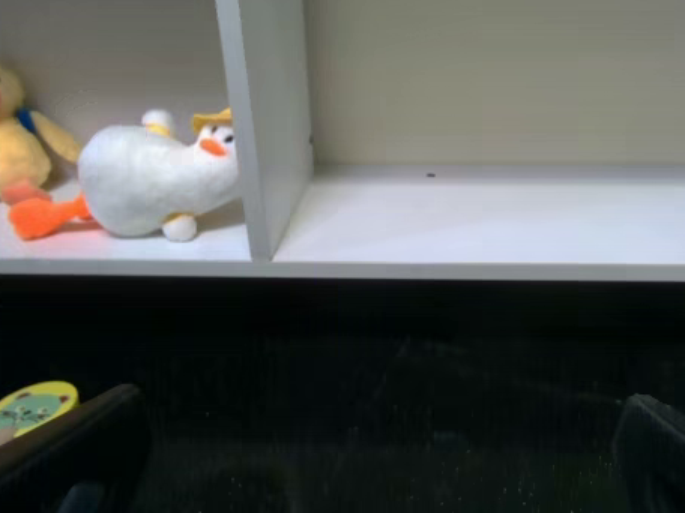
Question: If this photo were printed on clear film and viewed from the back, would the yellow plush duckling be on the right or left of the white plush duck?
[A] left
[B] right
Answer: [B] right

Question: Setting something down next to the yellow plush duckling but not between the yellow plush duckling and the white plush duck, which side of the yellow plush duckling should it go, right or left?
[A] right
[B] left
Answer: [B] left

